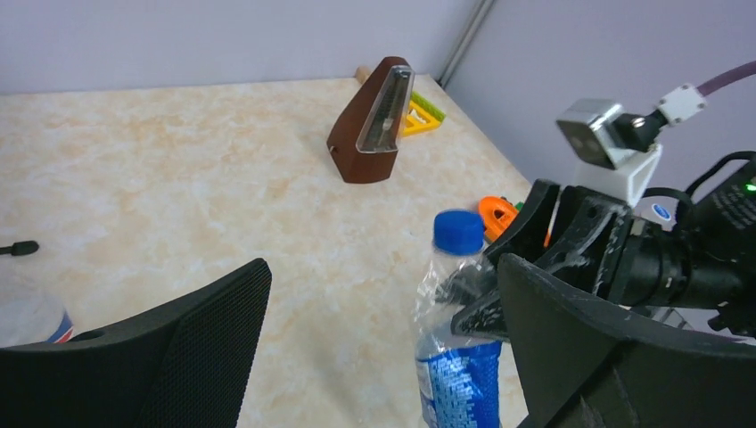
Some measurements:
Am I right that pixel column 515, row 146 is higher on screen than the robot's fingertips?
Yes.
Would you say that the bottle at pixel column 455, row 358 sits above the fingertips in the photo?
No.
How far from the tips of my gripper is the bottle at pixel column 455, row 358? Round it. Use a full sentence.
The distance from the fingertips to the bottle at pixel column 455, row 358 is 5 inches.
